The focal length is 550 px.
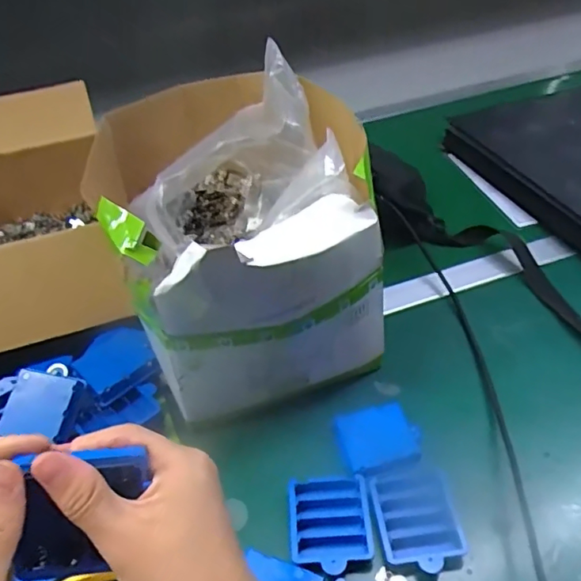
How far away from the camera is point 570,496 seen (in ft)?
1.516

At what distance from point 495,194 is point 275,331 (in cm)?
48.3

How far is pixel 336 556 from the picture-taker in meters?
0.427

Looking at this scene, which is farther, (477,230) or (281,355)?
(477,230)

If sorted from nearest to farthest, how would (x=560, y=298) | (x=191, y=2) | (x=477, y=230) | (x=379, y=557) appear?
(x=379, y=557)
(x=560, y=298)
(x=477, y=230)
(x=191, y=2)

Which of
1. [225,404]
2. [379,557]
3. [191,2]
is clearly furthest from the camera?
[191,2]

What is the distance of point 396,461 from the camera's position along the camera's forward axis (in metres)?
0.492

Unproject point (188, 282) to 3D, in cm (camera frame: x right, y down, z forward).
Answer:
(-7.2, -0.5, 38.7)

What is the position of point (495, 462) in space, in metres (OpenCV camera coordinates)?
(0.183, 0.154, 0.491)

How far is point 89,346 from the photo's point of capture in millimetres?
584

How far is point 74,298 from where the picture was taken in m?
0.707

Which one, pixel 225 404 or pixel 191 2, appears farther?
pixel 191 2

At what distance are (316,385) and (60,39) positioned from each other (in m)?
1.012

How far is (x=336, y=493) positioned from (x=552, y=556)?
0.172 m

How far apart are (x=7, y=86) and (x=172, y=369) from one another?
33.21 inches

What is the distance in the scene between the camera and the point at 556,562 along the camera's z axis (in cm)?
42.4

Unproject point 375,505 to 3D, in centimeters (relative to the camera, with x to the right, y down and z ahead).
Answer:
(7.1, 17.9, 45.7)

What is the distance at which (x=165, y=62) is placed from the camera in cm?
149.1

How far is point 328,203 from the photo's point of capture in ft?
1.473

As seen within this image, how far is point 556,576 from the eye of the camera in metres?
0.416

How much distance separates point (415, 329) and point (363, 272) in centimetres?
17.5

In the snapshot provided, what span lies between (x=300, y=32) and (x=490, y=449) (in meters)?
1.672

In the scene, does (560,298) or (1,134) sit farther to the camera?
(1,134)
